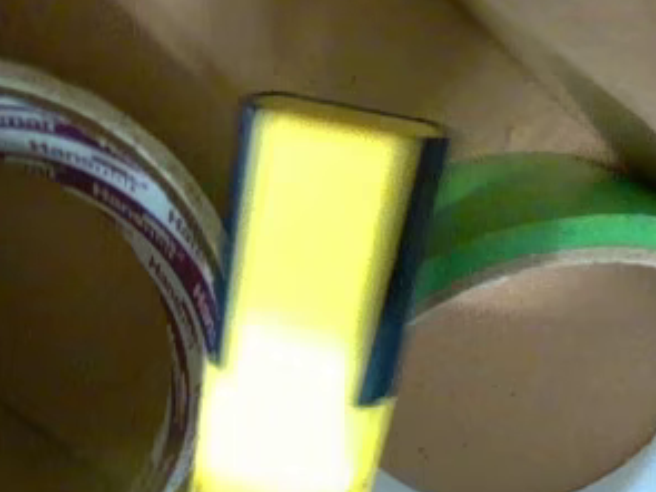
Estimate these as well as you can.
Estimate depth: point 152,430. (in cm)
16.3

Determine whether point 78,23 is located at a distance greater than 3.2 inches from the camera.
Yes.

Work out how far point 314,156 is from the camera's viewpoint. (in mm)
73

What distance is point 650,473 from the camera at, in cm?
15.5

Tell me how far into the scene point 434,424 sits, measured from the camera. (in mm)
163

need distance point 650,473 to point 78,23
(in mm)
149

